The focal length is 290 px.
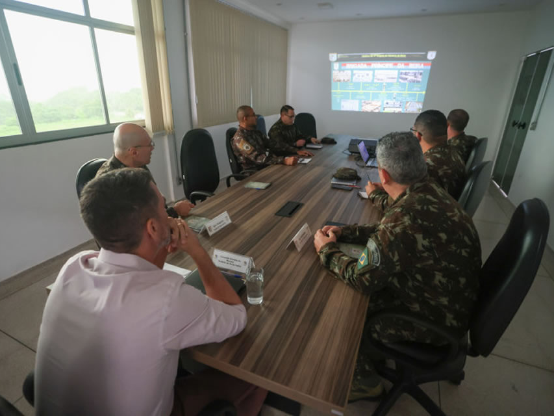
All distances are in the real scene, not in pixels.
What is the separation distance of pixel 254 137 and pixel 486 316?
2871 mm

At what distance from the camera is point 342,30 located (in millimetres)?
6243

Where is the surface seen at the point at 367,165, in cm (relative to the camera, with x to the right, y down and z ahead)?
(96, -45, 312)

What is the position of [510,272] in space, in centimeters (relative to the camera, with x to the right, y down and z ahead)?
(81, 22, 102)

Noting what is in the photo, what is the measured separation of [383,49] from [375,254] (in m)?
6.30

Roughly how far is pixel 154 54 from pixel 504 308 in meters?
3.98

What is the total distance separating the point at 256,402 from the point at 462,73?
22.4 feet

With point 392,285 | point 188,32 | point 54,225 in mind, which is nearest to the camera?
point 392,285

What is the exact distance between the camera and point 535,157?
3.60 m

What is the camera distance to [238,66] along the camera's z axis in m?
5.04

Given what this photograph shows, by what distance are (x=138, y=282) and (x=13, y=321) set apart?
6.78ft

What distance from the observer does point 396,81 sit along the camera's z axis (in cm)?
613

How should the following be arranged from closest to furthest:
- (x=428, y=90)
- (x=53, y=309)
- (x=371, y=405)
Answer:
1. (x=53, y=309)
2. (x=371, y=405)
3. (x=428, y=90)

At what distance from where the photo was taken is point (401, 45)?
19.4 feet

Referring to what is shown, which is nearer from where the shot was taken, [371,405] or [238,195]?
[371,405]

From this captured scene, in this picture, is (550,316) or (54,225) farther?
(54,225)

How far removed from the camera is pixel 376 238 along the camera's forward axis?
3.80 ft

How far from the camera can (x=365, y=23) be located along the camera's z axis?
605 centimetres

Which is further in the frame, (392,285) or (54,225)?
(54,225)

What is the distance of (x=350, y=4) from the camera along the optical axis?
187 inches

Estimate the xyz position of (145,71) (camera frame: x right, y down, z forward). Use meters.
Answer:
(-1.53, -1.58, 3.38)

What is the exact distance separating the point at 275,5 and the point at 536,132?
4.31 meters

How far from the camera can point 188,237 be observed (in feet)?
3.31
